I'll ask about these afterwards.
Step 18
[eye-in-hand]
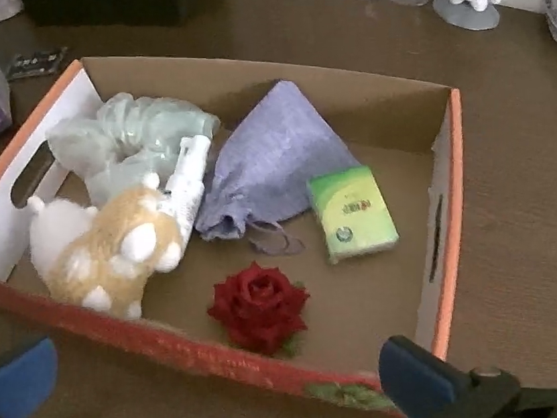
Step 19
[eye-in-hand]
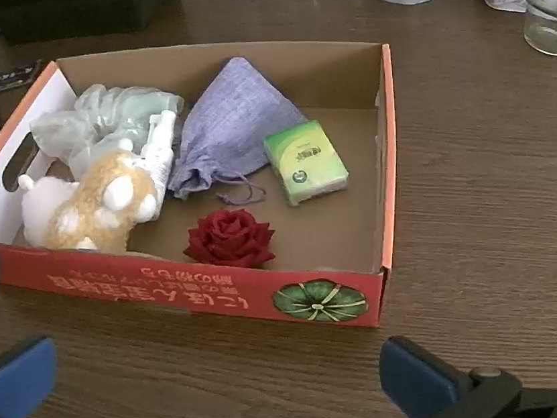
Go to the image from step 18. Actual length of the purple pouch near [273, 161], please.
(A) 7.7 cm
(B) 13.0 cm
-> B
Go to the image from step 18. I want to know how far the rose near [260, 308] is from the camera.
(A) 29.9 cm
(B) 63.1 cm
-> A
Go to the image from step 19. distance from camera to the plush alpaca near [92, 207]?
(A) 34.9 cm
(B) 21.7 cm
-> A
